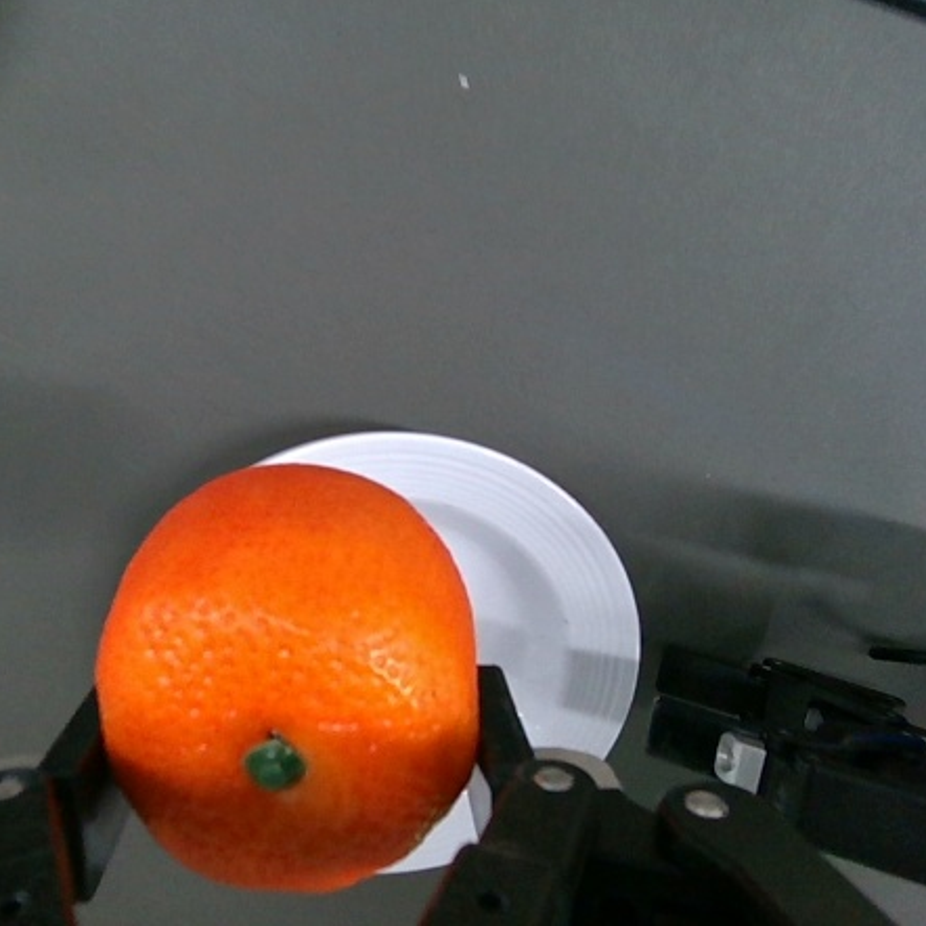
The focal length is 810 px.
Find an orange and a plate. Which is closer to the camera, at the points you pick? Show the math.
Orange: at (288, 673), depth ≈ 11.7 cm
Plate: at (543, 570), depth ≈ 34.6 cm
Depths: 11.7 < 34.6
Closer: orange
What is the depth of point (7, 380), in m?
0.340
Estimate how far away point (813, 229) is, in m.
0.333
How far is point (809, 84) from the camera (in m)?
0.315
